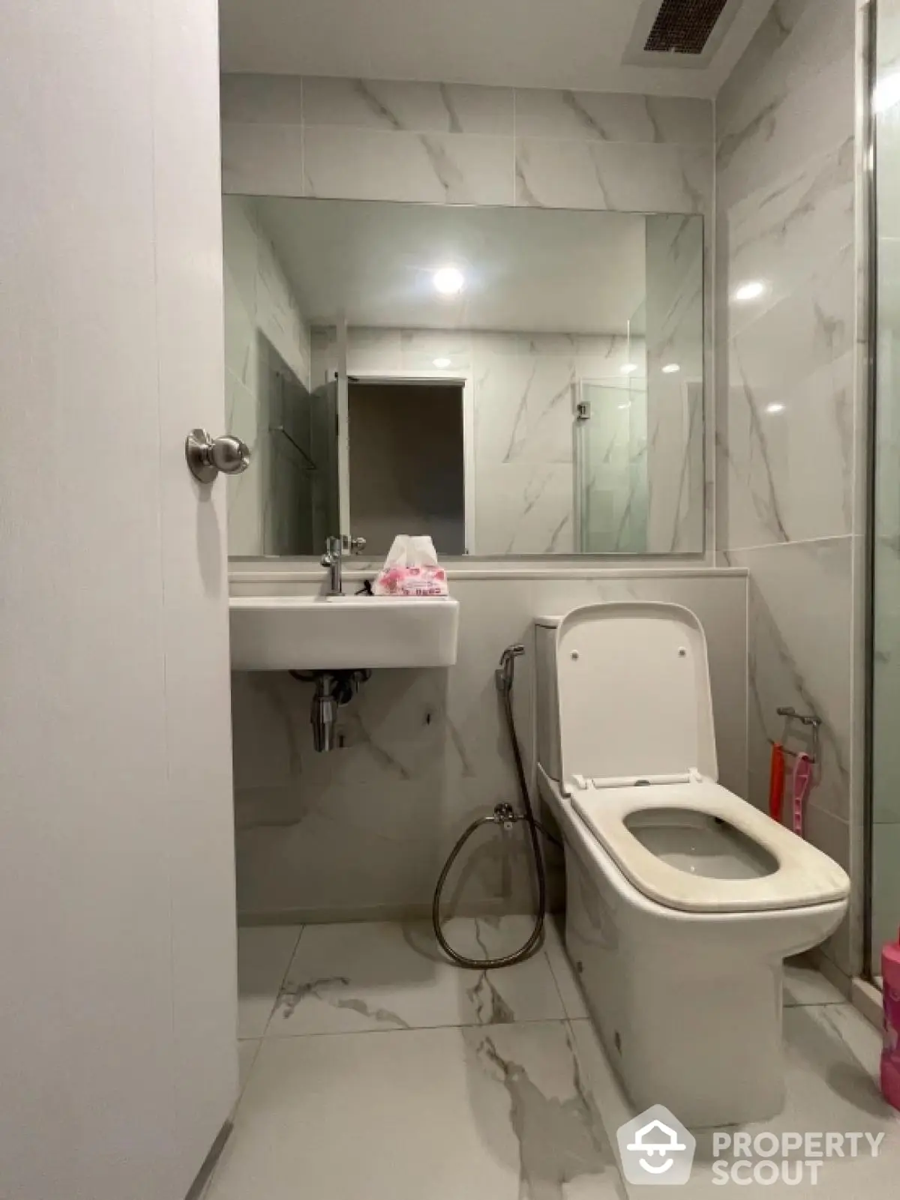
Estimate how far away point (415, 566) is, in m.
1.324
